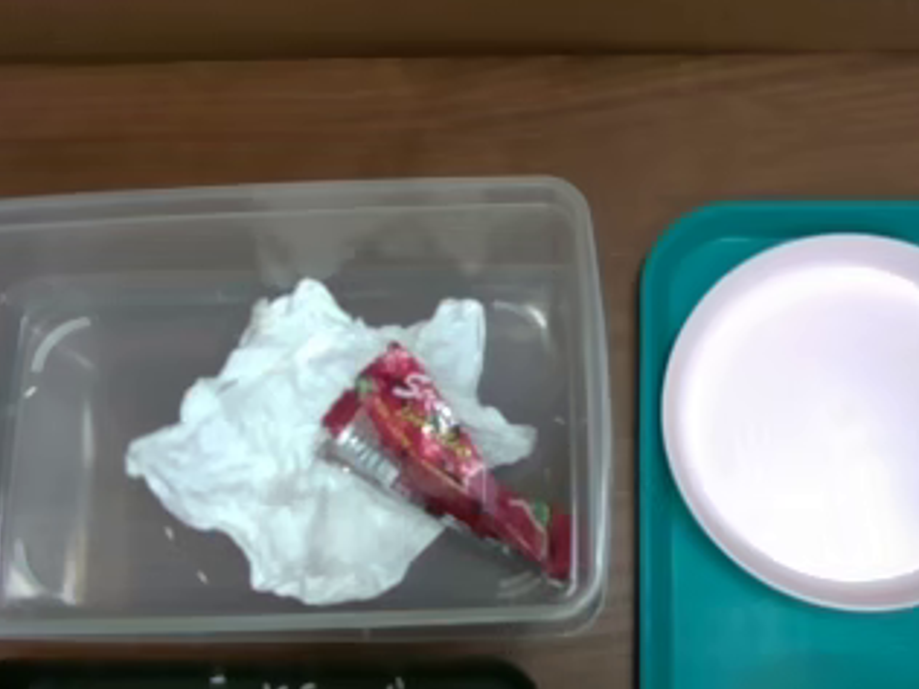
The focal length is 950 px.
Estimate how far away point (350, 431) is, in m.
0.443
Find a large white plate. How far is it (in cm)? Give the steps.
Pixel: (862, 437)
Edge pixels: (859, 236), (859, 609)
Apparent size = 609 - 236 = 373 px
Actual size: about 18.6 cm
Depth = focal length * actual size / apparent size = 950 * 18.6 / 373 = 47.4 cm
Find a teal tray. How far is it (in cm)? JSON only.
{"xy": [769, 675], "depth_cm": 44.9}
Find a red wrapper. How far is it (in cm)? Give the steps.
Pixel: (402, 443)
Edge pixels: (352, 387), (525, 559)
Apparent size = sqrt((525 - 352)^2 + (559 - 387)^2) = 244 px
Actual size: about 11.4 cm
Depth = focal length * actual size / apparent size = 950 * 11.4 / 244 = 44.4 cm
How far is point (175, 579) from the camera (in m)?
0.468
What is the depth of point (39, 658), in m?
0.461
